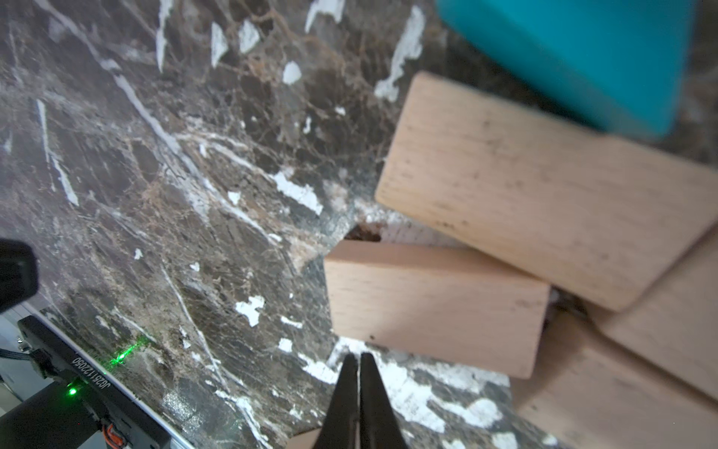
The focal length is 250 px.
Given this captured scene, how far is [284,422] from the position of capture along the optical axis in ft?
0.508

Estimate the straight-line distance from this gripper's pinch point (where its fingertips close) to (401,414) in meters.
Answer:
0.040

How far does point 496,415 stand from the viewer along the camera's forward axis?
0.095m

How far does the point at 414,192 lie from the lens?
6.3cm

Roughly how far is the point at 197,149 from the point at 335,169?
0.063 meters

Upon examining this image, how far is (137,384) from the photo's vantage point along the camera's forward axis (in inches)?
8.93

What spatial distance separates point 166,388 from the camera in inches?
8.10

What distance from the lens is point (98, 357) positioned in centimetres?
24.0

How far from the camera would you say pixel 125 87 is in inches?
4.20

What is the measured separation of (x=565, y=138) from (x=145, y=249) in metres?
0.190

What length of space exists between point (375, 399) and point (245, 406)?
14.0 cm

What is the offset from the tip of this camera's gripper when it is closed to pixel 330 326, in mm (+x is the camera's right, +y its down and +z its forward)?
(-12, -9, 16)

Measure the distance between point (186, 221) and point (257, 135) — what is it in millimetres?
63

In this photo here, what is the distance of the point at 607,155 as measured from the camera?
47 millimetres

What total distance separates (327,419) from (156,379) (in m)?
0.222

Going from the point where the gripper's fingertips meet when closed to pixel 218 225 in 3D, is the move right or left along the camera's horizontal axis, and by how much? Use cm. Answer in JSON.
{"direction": "left", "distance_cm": 6.3}

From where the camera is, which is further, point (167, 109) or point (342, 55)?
point (167, 109)

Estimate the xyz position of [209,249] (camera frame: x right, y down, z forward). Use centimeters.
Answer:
(-7.1, 1.1, 12.3)

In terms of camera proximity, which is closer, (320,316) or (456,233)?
(456,233)

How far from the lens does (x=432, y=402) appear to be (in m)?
0.104

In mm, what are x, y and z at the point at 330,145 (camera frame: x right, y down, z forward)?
(-9, -24, 82)

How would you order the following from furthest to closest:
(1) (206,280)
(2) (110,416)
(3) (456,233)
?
(2) (110,416) → (1) (206,280) → (3) (456,233)

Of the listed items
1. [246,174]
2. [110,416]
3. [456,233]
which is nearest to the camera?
[456,233]

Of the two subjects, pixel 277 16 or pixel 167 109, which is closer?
pixel 277 16

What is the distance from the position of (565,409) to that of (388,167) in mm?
76

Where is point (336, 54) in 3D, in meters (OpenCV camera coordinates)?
(-0.006, -0.046, 0.072)

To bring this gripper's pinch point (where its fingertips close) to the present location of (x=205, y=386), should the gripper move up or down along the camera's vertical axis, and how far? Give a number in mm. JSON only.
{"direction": "down", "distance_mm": 55}
